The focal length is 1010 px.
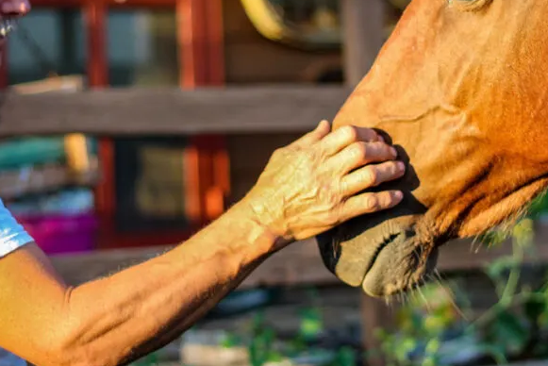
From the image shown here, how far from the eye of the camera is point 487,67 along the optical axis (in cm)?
175

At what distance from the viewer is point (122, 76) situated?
612cm

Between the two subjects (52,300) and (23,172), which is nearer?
(52,300)

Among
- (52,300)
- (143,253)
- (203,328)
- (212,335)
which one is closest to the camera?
(52,300)

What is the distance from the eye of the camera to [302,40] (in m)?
6.27

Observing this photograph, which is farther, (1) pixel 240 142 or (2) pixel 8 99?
(1) pixel 240 142

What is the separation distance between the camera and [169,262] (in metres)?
1.49

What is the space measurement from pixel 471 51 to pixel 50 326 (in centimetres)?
85

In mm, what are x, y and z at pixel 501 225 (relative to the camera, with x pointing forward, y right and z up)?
(1896, 427, -81)

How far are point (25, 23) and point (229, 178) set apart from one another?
1525 millimetres

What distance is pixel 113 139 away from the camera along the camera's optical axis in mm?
6103

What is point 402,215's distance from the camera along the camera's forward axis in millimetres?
1727

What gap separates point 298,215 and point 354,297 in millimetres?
3786

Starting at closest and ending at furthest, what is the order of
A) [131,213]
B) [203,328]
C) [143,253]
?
1. [143,253]
2. [203,328]
3. [131,213]

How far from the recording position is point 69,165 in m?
5.25

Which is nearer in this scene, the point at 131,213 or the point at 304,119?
the point at 304,119

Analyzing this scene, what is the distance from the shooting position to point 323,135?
5.26ft

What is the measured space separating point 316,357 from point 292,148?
5.99ft

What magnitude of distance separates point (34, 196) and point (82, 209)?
0.47 m

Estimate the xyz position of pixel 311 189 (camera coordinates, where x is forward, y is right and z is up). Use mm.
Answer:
(1531, 57, -9)

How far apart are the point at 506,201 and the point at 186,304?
2.30ft

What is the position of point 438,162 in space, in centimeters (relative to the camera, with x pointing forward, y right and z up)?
(176, 29, 4)

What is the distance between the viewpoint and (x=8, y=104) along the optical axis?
2.83 meters
